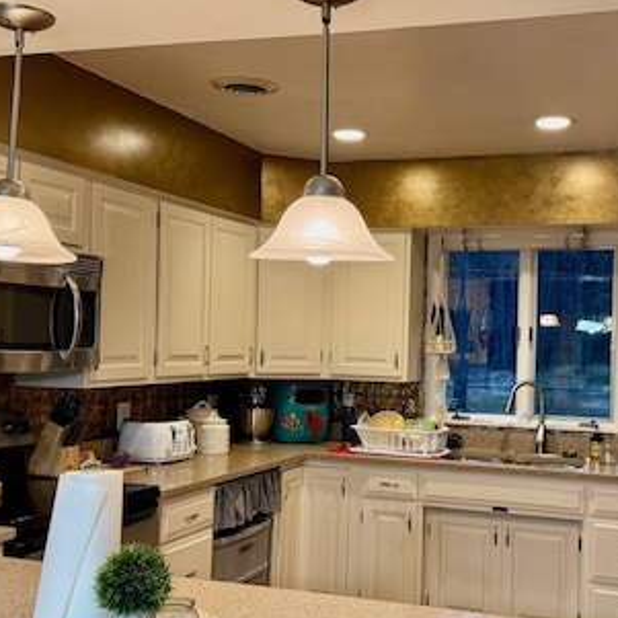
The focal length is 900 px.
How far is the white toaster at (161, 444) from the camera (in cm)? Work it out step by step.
Edge pixels: (117, 443), (196, 440)
Actual size ≈ 33.0 cm
Size in pixels = √((196 - 117)² + (443 - 440)²) = 79 px
Depth = focal length × actual size / size in pixels = 900 × 33.0 / 79 = 375.9 cm
